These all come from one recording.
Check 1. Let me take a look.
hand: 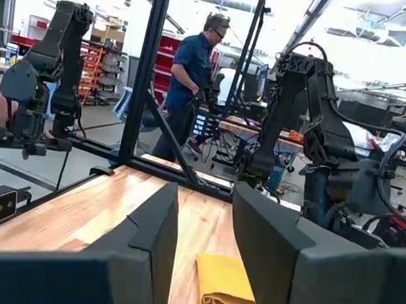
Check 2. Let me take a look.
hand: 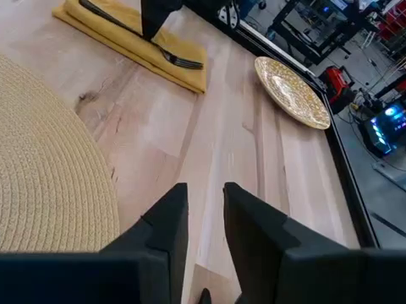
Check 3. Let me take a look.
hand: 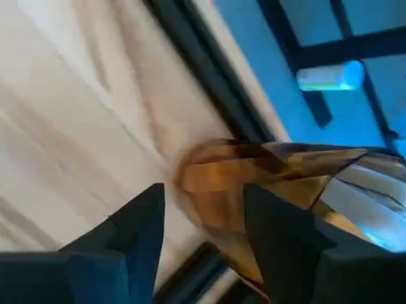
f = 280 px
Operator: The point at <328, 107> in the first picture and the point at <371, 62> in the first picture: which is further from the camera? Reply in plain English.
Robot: Of the point at <328, 107> in the first picture and the point at <371, 62> in the first picture, the more remote from the camera is the point at <371, 62> in the first picture.
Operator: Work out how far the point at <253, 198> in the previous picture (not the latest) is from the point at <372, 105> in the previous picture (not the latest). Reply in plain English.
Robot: The actual distance between the point at <253, 198> in the previous picture (not the latest) and the point at <372, 105> in the previous picture (not the latest) is close to 4.062 m.
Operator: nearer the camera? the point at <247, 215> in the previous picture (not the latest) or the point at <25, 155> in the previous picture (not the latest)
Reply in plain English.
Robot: Between the point at <25, 155> in the previous picture (not the latest) and the point at <247, 215> in the previous picture (not the latest), the nearer to the camera turns out to be the point at <247, 215> in the previous picture (not the latest).
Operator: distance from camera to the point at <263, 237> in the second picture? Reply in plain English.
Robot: Looking through the camera, the point at <263, 237> in the second picture is about 0.068 m away.
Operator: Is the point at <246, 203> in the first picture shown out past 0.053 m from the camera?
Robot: yes
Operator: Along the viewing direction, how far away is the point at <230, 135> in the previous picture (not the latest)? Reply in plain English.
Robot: The image puts the point at <230, 135> in the previous picture (not the latest) at a depth of 0.405 m.
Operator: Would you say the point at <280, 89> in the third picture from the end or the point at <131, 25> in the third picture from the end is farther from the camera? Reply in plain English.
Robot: Comparing the point at <280, 89> in the third picture from the end with the point at <131, 25> in the third picture from the end, the object at greater depth is the point at <131, 25> in the third picture from the end.
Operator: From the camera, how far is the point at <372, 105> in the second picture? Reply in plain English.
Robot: Seen from the camera, the point at <372, 105> in the second picture lies at a depth of 3.537 m.
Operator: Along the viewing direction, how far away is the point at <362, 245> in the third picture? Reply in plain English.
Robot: The depth of the point at <362, 245> in the third picture is 0.064 m.
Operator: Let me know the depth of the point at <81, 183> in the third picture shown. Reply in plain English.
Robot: The depth of the point at <81, 183> in the third picture shown is 0.167 m.
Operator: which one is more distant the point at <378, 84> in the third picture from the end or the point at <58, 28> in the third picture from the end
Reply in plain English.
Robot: Comparing the point at <58, 28> in the third picture from the end and the point at <378, 84> in the third picture from the end, the more distant object is the point at <378, 84> in the third picture from the end.
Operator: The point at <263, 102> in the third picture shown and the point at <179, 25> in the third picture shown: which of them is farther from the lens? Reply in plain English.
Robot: Between the point at <263, 102> in the third picture shown and the point at <179, 25> in the third picture shown, the greater distance from the camera belongs to the point at <263, 102> in the third picture shown.
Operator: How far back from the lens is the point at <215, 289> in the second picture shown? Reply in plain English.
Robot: The point at <215, 289> in the second picture shown is at a depth of 0.244 m.
